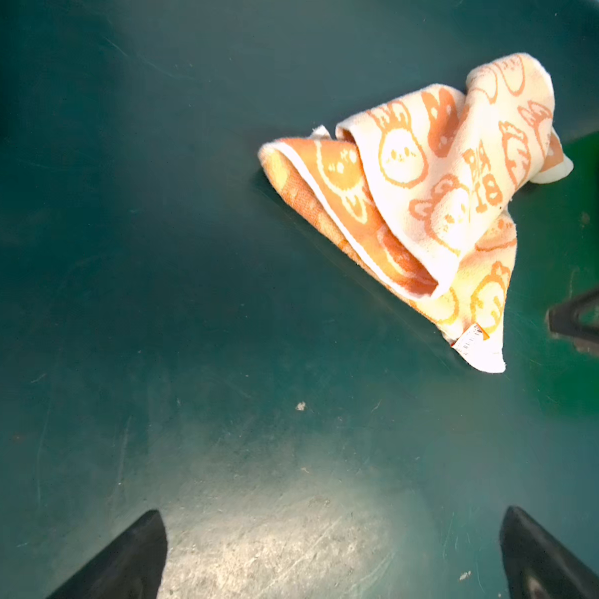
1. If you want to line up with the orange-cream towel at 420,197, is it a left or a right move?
right
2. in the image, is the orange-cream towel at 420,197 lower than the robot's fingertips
no
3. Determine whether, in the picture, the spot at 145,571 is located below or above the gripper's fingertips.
below
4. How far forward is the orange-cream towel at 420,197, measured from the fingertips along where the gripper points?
19.0cm
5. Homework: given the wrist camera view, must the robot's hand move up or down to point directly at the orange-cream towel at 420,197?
up
